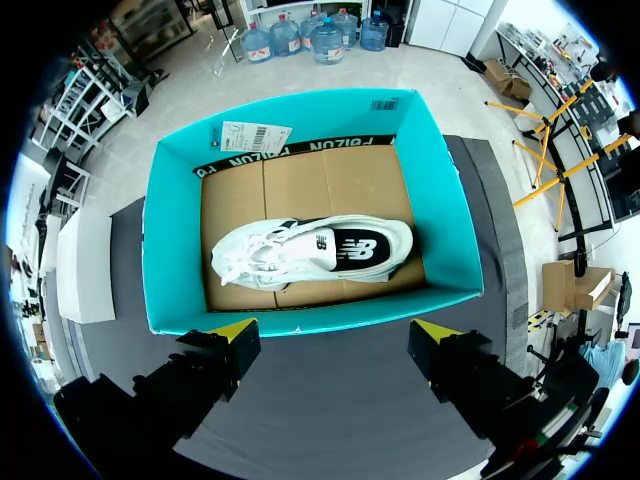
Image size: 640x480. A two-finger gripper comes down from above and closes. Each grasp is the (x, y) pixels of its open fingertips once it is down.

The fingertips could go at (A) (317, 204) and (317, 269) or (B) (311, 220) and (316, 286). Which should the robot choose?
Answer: B

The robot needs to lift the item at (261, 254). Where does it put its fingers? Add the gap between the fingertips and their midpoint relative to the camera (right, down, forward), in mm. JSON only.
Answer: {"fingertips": [[304, 286], [315, 220]], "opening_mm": 89, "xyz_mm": [-33, 8, 274]}

